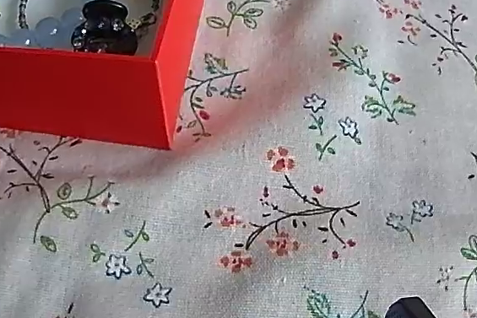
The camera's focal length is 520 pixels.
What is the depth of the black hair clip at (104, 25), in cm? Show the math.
Real size ≈ 1.9 cm
Edges: (79, 23), (132, 28)
Apparent size = √((132 - 79)² + (28 - 23)²) = 53 px
Depth = focal length · real size / apparent size = 520 · 1.9 / 53 = 18.6 cm
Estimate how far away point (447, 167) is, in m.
0.207
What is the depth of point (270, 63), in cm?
23.5
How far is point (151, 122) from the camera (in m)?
0.194
